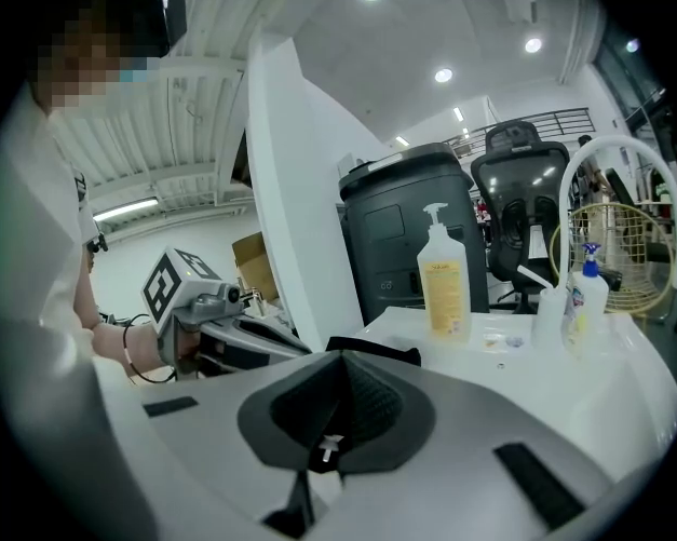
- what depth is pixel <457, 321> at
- It's about 11.5 in away.
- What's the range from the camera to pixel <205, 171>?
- I'd say 74.9 in.
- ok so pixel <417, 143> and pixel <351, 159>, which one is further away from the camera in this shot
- Pixel <417, 143>.
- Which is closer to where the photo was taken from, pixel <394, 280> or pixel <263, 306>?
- It's pixel <394, 280>.
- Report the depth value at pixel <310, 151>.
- That's 23.6 in.
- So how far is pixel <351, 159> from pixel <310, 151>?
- approx 64.0 in
